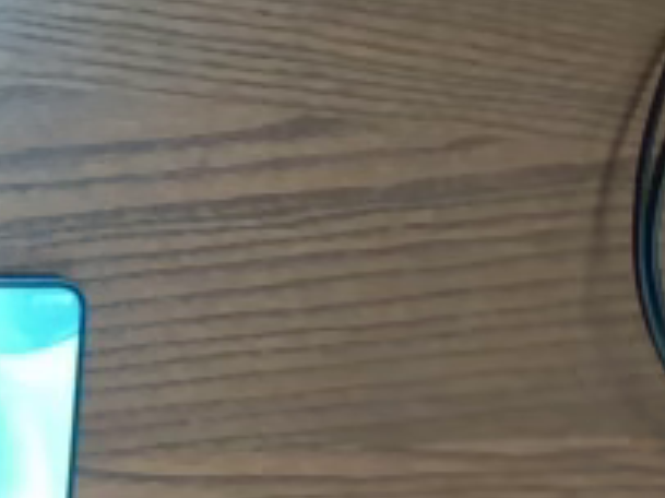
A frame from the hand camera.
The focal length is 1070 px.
> Tell me the distance from the viewpoint to the spot at [407, 109]. In inches, please. Round it.
15 in
> So how far away from us is the spot at [493, 224] in this picture? In inches, please. Round it.
17 in
> How far apart are the spot at [493, 224] and the spot at [506, 86] in real space, point to point? In inches, please. Round it.
2 in
> Depth estimate for the spot at [506, 86], please. In inches, please. Round it.
16 in
> What's the range from the camera to the spot at [266, 113]? In inches, please. Round it.
14 in
